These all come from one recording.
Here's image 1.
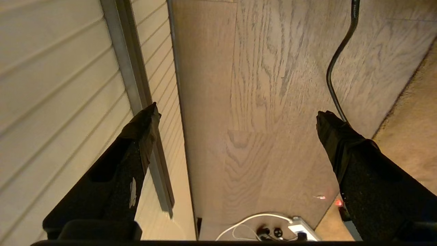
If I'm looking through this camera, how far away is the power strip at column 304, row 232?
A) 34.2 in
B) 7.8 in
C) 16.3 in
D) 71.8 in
A) 34.2 in
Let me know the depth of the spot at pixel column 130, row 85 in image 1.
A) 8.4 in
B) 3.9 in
A) 8.4 in
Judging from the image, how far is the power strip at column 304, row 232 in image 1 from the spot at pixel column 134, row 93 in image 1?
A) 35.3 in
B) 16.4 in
A) 35.3 in
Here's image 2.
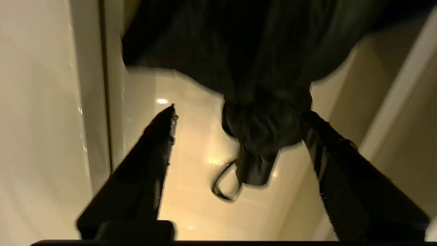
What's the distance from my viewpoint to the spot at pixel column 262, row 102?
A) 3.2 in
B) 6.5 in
B) 6.5 in
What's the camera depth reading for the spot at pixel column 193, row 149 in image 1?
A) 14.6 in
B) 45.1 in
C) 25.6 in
C) 25.6 in
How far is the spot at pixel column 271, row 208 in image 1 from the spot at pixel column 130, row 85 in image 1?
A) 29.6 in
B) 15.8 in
A) 29.6 in
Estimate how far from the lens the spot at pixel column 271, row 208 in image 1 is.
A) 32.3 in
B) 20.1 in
A) 32.3 in
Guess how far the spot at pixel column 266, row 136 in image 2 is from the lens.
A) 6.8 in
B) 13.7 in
A) 6.8 in
